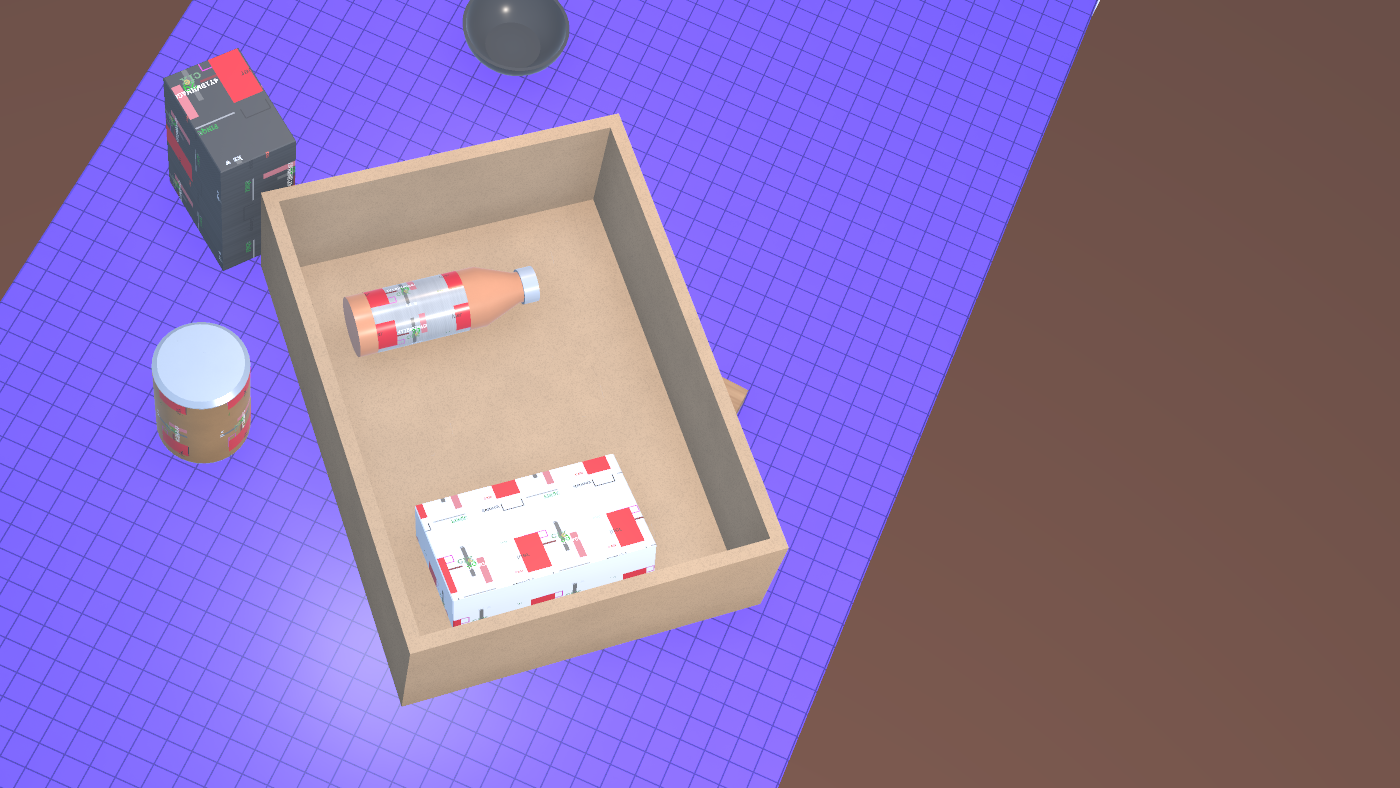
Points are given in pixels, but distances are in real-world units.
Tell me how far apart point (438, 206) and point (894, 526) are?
1179 mm

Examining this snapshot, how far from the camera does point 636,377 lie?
2052mm

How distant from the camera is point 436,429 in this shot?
6.570 ft

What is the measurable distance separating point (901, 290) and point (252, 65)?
593 mm

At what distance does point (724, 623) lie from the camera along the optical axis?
6.470ft

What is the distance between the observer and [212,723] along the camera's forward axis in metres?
1.870

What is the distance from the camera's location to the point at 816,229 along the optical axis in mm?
2146

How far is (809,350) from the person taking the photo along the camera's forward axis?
82.40 inches

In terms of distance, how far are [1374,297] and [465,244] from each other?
1678 millimetres

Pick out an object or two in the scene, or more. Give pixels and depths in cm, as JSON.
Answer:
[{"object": "bottle", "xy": [434, 307], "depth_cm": 199.6}, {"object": "can", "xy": [202, 392], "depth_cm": 186.7}]

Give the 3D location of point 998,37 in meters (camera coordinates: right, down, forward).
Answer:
(0.275, -0.328, 2.267)

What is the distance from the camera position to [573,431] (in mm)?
2021

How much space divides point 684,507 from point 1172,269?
4.832 feet

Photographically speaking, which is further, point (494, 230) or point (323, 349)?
point (494, 230)

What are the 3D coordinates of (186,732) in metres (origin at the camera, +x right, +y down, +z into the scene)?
(-0.388, 0.256, 1.864)

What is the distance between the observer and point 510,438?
6.593ft
